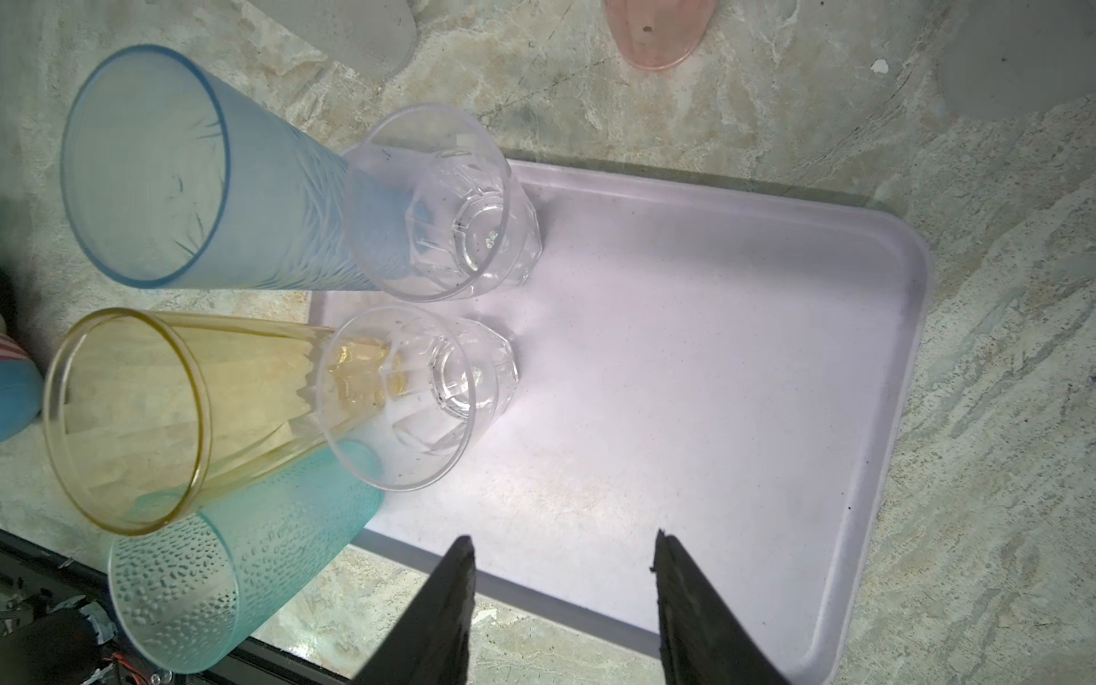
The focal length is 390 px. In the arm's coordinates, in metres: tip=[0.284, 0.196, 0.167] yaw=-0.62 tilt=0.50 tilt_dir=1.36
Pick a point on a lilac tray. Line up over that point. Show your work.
Lilac tray: at (712, 355)
Going straight down, the gripper lands at: (610, 417)
Offset right in the picture ≈ 0.061 m
Offset up in the picture ≈ 0.039 m
Picture right, in the arm's axes = (cos(yaw), sin(yaw)) = (cos(-0.62), sin(-0.62)) = (0.814, -0.581)
Picture up, in the arm's axes = (-sin(yaw), cos(yaw)) = (0.581, 0.814)
Move = offset right * picture right + offset up * picture up = 0.061 * (0.814, -0.581) + 0.039 * (0.581, 0.814) = (0.072, -0.004) m
New position = tip + move = (0.284, 0.196) + (0.072, -0.004) = (0.356, 0.192) m
Length of the move = sqrt(0.072^2 + (-0.004)^2) = 0.072 m
Lined up before moving (within 0.02 m)? 0.072 >= 0.02, so no
